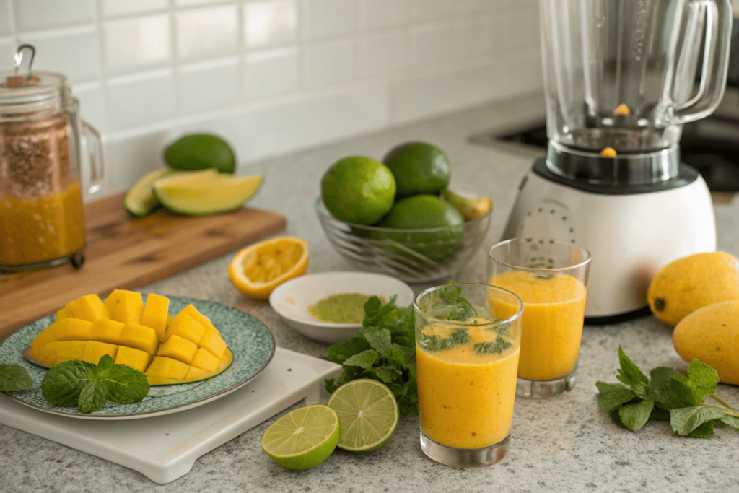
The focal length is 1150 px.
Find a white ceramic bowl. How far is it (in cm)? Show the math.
Pixel: (326, 286)
Edge pixels: (274, 309), (408, 286)
Size in the image = √((408 − 274)² + (309 − 286)²) = 136 px
Physical size ≈ 10.1 cm
Distance = focal length × physical size ÷ size in the image = 1150 × 10.1 ÷ 136 = 85.4 cm
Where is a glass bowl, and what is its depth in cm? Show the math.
Pixel: (405, 246)
Edge pixels: (329, 240), (473, 252)
Size in the image = √((473 − 329)² + (252 − 240)²) = 144 px
Physical size ≈ 11.1 cm
Distance = focal length × physical size ÷ size in the image = 1150 × 11.1 ÷ 144 = 88.6 cm
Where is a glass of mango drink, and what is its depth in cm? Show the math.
Pixel: (466, 372)
Edge pixels: (465, 466), (468, 284)
Size in the image = √((468 − 465)² + (466 − 284)²) = 182 px
Physical size ≈ 10.4 cm
Distance = focal length × physical size ÷ size in the image = 1150 × 10.4 ÷ 182 = 65.7 cm
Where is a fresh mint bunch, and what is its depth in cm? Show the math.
Pixel: (381, 352)
Edge pixels: (372, 297), (402, 414)
Size in the image = √((402 − 372)² + (414 − 297)²) = 121 px
Physical size ≈ 7.5 cm
Distance = focal length × physical size ÷ size in the image = 1150 × 7.5 ÷ 121 = 71.3 cm
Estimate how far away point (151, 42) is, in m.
1.103
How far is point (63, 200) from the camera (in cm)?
88.3
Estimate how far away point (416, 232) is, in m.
0.854
